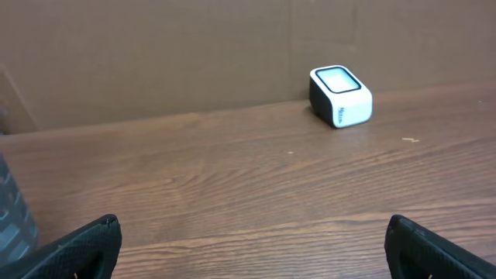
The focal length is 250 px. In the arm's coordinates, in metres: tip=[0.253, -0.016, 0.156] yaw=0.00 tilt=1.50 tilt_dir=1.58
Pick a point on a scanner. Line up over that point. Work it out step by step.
Scanner: at (340, 96)
Going straight down, the gripper lands: below the image
Gap right in the image ≈ 0.163 m
Gap up in the image ≈ 0.386 m
Image right, in the arm's axes = (cos(yaw), sin(yaw)) = (cos(0.00), sin(0.00)) = (1.000, 0.000)
Image up, in the arm's axes = (-sin(yaw), cos(yaw)) = (0.000, 1.000)
Move = gap right × image right + gap up × image up = 0.163 × (1.000, 0.000) + 0.386 × (0.000, 1.000) = (0.163, 0.386) m
Target = tip + move = (0.253, -0.016) + (0.163, 0.386) = (0.416, 0.370) m
Distance to move = √(0.163² + 0.386²) = 0.419 m
Already lined up (within 0.02 m)? 0.419 ≥ 0.02, so no
